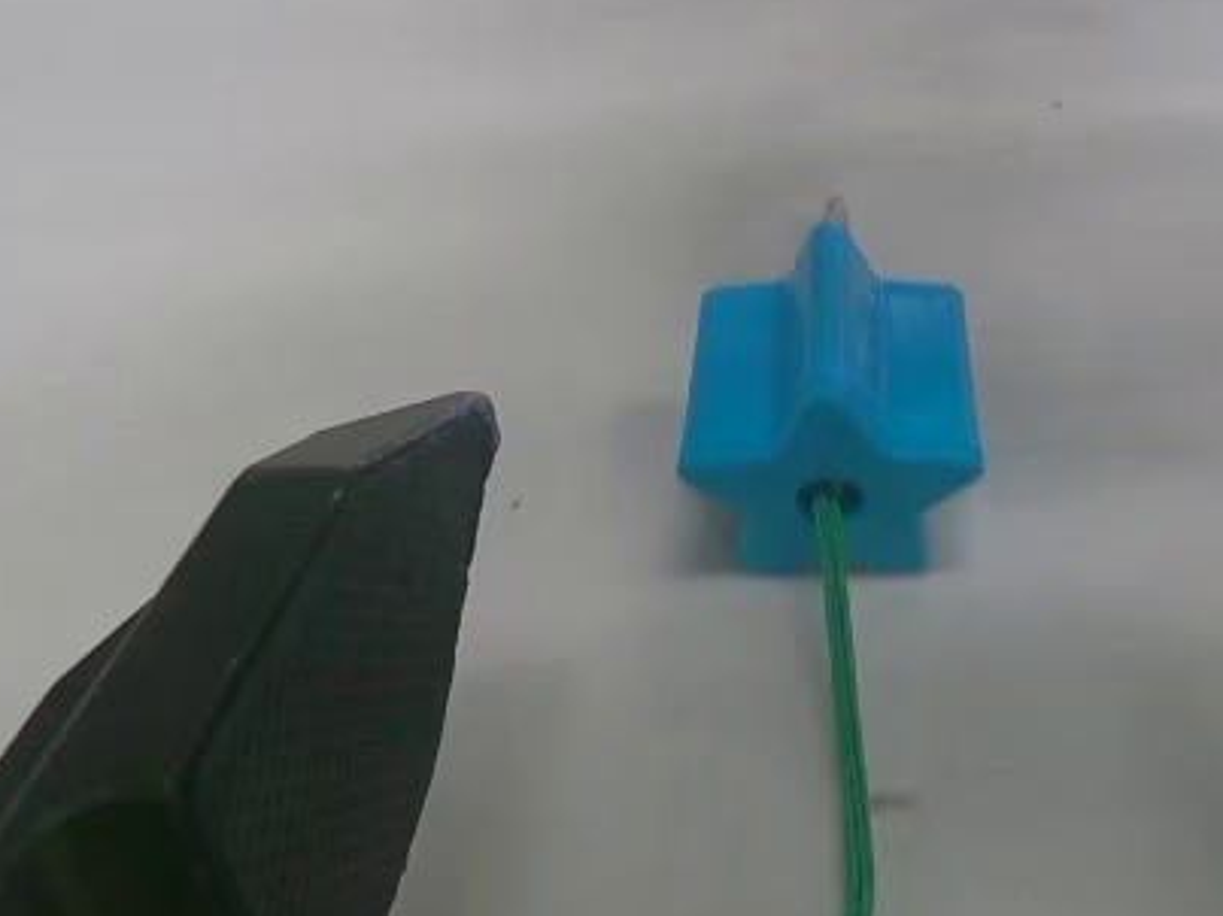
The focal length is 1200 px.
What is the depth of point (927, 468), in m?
0.13
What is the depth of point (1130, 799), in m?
0.12
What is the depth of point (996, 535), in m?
0.14
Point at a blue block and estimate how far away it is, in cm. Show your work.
Position in the image: (833, 371)
Edges: (693, 388), (972, 388)
Apparent span = 972 - 693 = 279 px
True span ≈ 3.2 cm
Depth = focal length * true span / apparent span = 1200 * 3.2 / 279 = 13.8 cm
